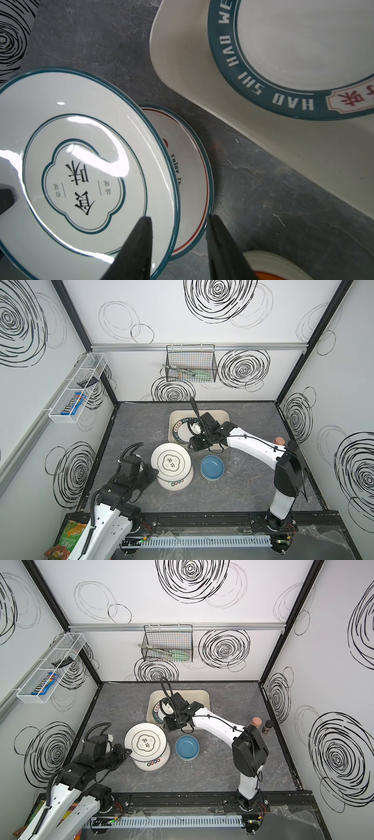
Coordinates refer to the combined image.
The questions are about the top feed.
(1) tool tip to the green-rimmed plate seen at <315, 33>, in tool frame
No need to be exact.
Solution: Right: 13 cm / up: 8 cm / forward: 12 cm
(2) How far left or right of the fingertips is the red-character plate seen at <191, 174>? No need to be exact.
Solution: Right: 2 cm
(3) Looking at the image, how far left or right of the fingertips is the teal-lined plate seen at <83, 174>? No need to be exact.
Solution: Left: 9 cm
